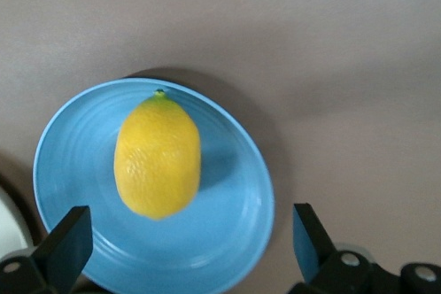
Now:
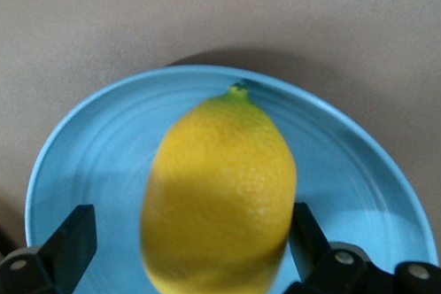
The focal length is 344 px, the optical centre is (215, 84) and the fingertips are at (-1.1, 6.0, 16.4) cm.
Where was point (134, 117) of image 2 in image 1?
[105, 108]
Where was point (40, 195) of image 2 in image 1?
[42, 164]
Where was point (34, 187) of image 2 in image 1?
[38, 159]
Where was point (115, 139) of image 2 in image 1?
[92, 123]
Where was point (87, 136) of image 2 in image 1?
[73, 121]
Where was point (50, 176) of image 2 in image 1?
[49, 150]
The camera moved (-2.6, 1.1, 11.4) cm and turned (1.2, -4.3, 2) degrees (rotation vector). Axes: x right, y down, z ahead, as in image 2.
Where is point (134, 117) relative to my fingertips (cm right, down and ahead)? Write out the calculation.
Match in image 1: (105, 108)
Lens distortion: small
Without the rotation = (105, 108) rotated by (-1.2, 4.3, -2) degrees = (134, 118)
Parallax in y = 118 - 117 = 1 px, too small to triangulate
Estimated depth ≈ 17.9 cm
Right of the camera = (x - centre x) * depth / focal length = (134 - 215) * 17.9 / 344 = -4.2 cm
Down from the camera = (y - centre y) * depth / focal length = (117 - 84) * 17.9 / 344 = 1.7 cm
From the fingertips = (right, down, depth) - fingertips = (-4.2, 1.7, 17.9) - (-1.1, 6.0, 16.4) = (-3.1, -4.3, 1.5) cm
Between the fingers? no
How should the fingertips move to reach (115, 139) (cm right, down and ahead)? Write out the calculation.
Match in image 1: (92, 123)
Lens distortion: small
Without the rotation = (92, 123) rotated by (-1.2, 4.3, -2) degrees = (122, 133)
Parallax in x = 122 - 115 = 7 px, too small to triangulate
Estimated depth ≈ 18.6 cm
Right of the camera = (x - centre x) * depth / focal length = (115 - 215) * 18.6 / 344 = -5.4 cm
Down from the camera = (y - centre y) * depth / focal length = (139 - 84) * 18.6 / 344 = 3.0 cm
From the fingertips = (right, down, depth) - fingertips = (-5.4, 3.0, 18.6) - (-1.1, 6.0, 16.4) = (-4.3, -3.0, 2.2) cm
Between the fingers? no
